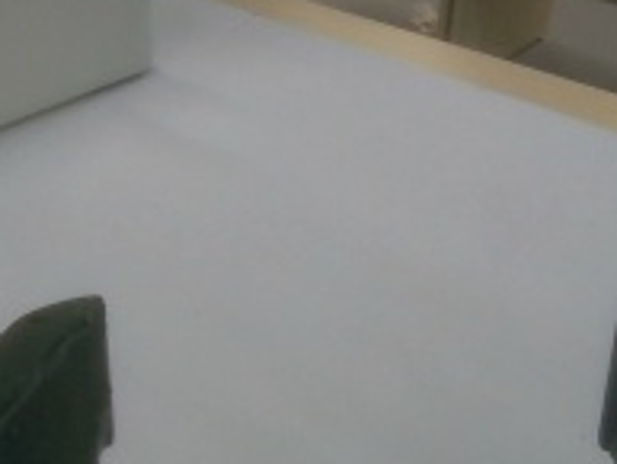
Operator: Which sits in front relative to the camera, the spot at pixel (155, 43) or the spot at pixel (135, 267)?
Robot: spot at pixel (135, 267)
Operator: Tell me the distance from the camera to the spot at pixel (362, 164). I need it in centimeters.
Robot: 37.0
Operator: Need to know if the spot at pixel (577, 443) is further from the camera than the spot at pixel (366, 129). Yes or no?
Robot: No.
Operator: Need depth of the spot at pixel (1, 94) from the camera. I need it in centimeters.
Robot: 38.5
Operator: Estimate the true distance between the spot at pixel (362, 164) and the spot at pixel (155, 43). I need it in centimeters.
Robot: 21.2
Operator: What depth does the camera see the spot at pixel (161, 430) at? I need it in centimeters.
Robot: 23.2
